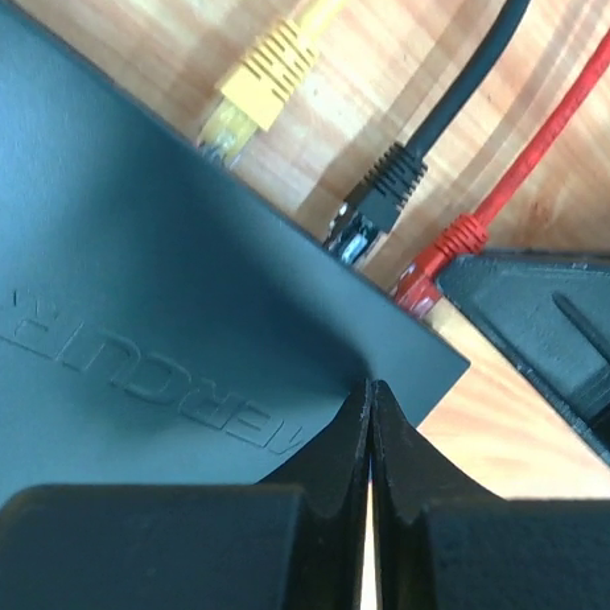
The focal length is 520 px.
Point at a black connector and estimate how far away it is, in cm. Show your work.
Position in the image: (371, 209)
Opposite edges: (352, 190), (396, 220)
Apparent span = √((396 − 352)² + (220 − 190)²) = 53 px
Real span ≈ 1.4 cm
Distance from the camera = focal length × real span ÷ apparent span = 520 × 1.4 ÷ 53 = 13.7 cm
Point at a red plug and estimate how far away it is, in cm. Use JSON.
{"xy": [415, 292], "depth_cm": 15.5}
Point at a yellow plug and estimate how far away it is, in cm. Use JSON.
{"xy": [256, 87], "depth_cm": 12.2}
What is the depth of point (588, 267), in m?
0.148
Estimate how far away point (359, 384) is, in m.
0.142
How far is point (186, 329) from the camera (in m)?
0.121
